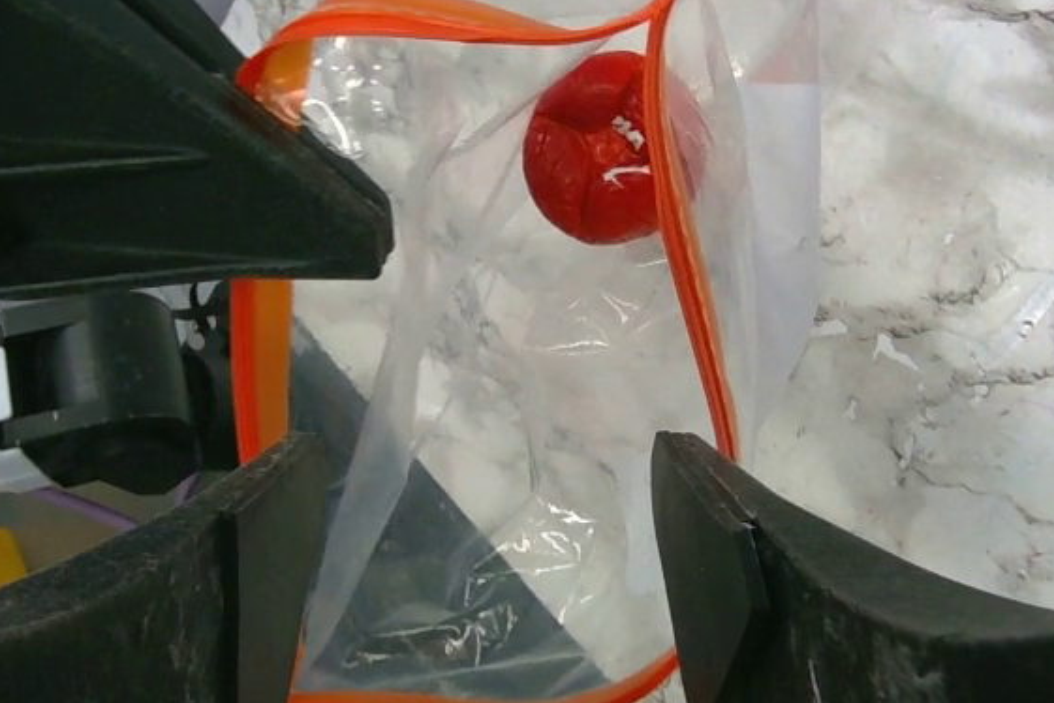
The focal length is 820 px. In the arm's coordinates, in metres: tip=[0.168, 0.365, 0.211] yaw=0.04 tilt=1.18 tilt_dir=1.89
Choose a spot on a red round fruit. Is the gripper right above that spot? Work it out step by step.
Red round fruit: at (583, 158)
Spot straight below the gripper: (792, 487)
Gap right in the image ≈ -0.022 m
Gap up in the image ≈ 0.095 m
Image right, in the arm's axes = (cos(yaw), sin(yaw)) = (cos(0.04), sin(0.04)) = (0.999, 0.040)
Image up, in the arm's axes = (-sin(yaw), cos(yaw)) = (-0.040, 0.999)
Move = gap right × image right + gap up × image up = -0.022 × (0.999, 0.040) + 0.095 × (-0.040, 0.999) = (-0.026, 0.094) m
Goal = tip + move = (0.168, 0.365) + (-0.026, 0.094) = (0.142, 0.459) m
Length of the move = √((-0.026)² + 0.094²) = 0.098 m
Lined up (within 0.02 m)? 0.098 ≥ 0.02, so no
